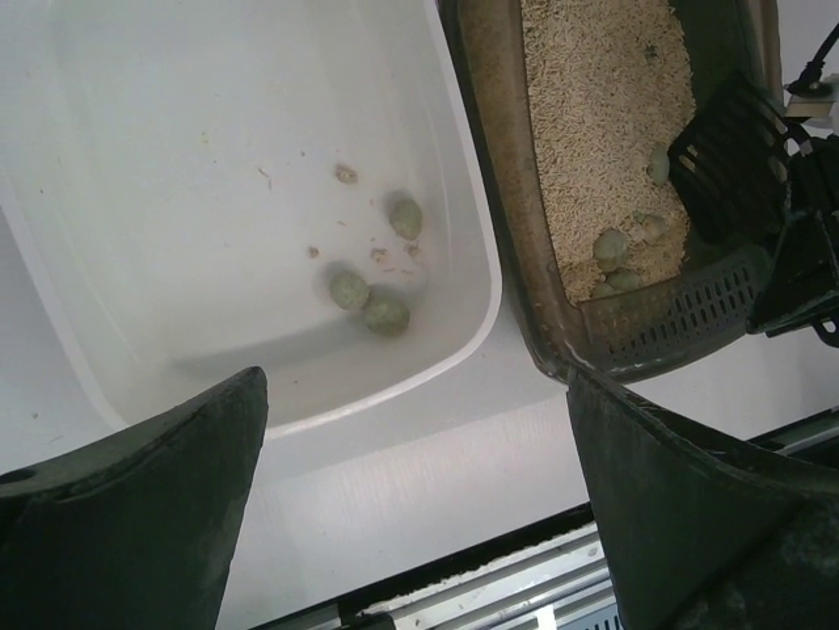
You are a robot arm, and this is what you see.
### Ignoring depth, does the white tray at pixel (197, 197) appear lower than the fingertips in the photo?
No.

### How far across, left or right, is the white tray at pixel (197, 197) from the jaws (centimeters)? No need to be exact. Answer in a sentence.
Seen from the wrist camera, the white tray at pixel (197, 197) is offset from the fingertips by 16 cm to the left.

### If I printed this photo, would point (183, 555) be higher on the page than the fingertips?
No.

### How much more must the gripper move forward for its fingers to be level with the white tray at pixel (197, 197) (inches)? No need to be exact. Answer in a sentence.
To be level with the white tray at pixel (197, 197), the gripper must still advance 9 in.

